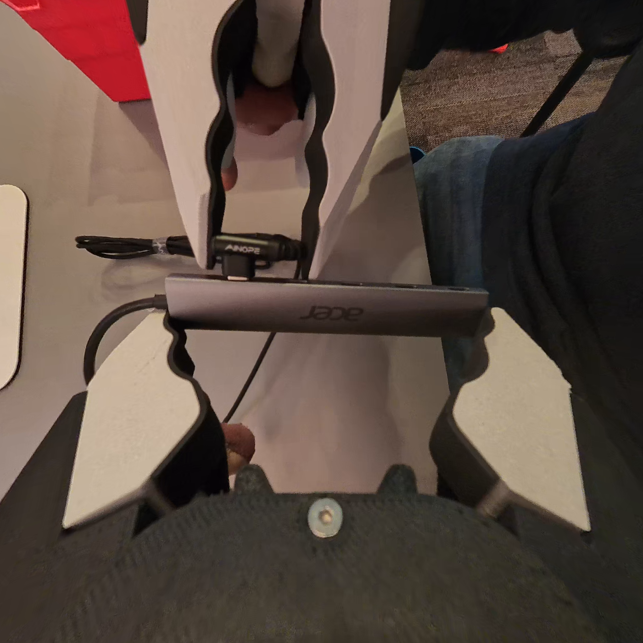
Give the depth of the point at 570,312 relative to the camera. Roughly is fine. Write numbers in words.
twenty-one centimetres
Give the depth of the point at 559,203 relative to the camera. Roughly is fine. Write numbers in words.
twenty-three centimetres
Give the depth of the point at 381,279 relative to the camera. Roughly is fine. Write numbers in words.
twenty-six centimetres
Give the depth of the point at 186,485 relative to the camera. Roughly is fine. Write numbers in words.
seven centimetres
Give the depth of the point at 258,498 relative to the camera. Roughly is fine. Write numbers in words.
five centimetres
